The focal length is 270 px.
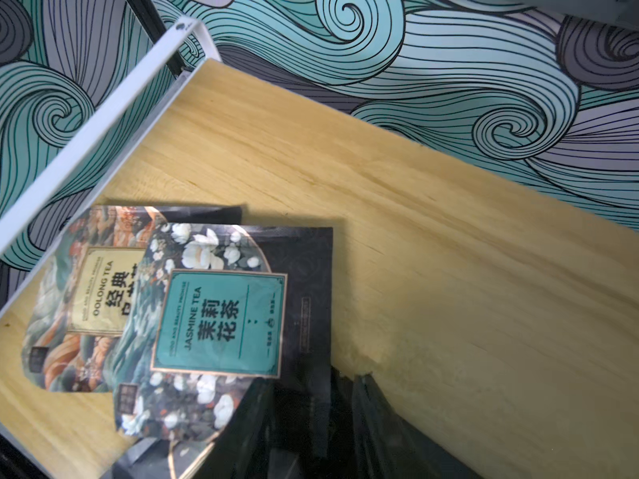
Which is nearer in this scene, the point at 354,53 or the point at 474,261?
the point at 474,261

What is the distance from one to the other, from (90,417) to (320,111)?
0.170m

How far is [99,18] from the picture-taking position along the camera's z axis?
0.464 m

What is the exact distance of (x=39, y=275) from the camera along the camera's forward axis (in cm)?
12.7

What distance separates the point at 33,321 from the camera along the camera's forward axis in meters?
0.115

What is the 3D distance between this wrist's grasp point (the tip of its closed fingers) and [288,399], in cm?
1.0

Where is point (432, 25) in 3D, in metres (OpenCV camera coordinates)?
(0.147, -0.263, 0.358)

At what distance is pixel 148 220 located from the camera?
0.129 meters

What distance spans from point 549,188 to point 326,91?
432 millimetres

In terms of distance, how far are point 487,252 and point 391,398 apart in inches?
2.83

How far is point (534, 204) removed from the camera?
0.422 feet

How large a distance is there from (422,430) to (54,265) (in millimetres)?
175

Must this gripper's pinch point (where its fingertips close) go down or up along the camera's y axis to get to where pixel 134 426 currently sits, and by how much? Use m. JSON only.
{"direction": "down", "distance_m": 0.018}

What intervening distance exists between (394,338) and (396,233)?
0.141 ft

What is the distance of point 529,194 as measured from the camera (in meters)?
0.130

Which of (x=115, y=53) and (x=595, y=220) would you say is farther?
(x=115, y=53)

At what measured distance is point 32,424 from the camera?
0.109 meters

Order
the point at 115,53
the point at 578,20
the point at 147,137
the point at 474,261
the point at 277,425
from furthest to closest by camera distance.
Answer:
the point at 115,53, the point at 578,20, the point at 147,137, the point at 474,261, the point at 277,425

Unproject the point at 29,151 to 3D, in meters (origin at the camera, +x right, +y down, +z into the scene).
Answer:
(-0.513, -0.144, 0.448)

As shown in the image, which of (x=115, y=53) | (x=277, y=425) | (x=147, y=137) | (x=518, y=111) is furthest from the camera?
(x=115, y=53)

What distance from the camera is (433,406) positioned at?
0.107 meters

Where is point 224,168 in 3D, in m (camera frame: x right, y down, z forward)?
(-0.051, -0.035, 0.140)

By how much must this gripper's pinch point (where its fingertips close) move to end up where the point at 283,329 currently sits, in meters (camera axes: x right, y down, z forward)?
(-0.011, -0.015, 0.014)

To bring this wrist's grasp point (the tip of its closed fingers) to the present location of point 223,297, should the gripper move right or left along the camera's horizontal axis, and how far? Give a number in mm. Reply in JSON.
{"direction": "left", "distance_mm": 37}

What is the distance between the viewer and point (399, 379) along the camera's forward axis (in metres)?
0.110

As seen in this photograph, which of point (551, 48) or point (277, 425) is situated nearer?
point (277, 425)
